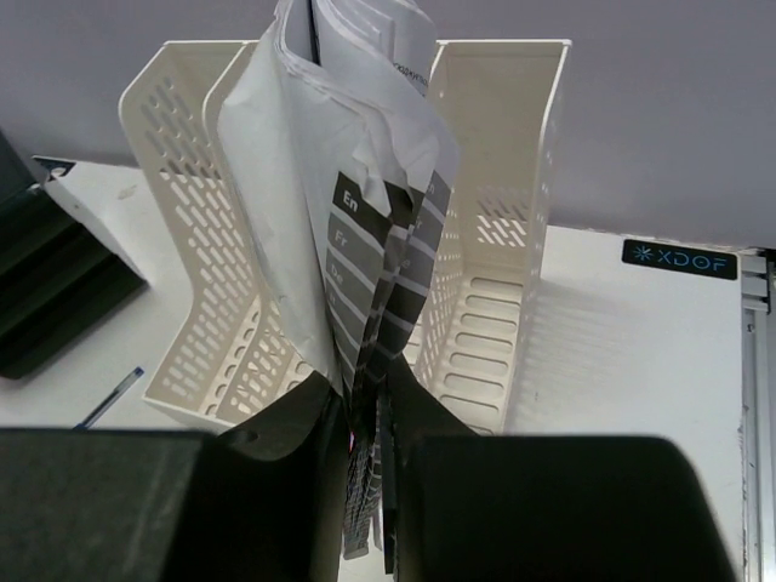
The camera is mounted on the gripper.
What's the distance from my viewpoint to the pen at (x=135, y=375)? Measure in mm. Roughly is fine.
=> Approximately 560 mm.
